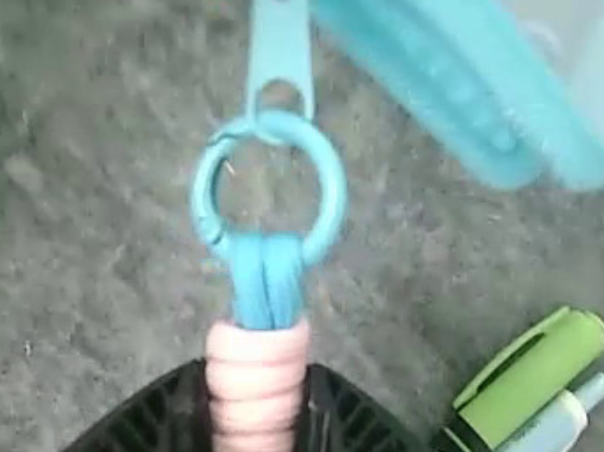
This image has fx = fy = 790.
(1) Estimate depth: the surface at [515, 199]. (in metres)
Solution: approx. 0.190 m
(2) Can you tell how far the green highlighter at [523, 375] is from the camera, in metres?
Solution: approx. 0.183 m
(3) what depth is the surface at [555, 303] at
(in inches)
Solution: approx. 7.6 in
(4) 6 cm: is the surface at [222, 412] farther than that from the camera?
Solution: yes
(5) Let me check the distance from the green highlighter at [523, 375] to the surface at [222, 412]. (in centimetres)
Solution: approx. 8.8 cm
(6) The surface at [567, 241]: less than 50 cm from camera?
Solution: yes
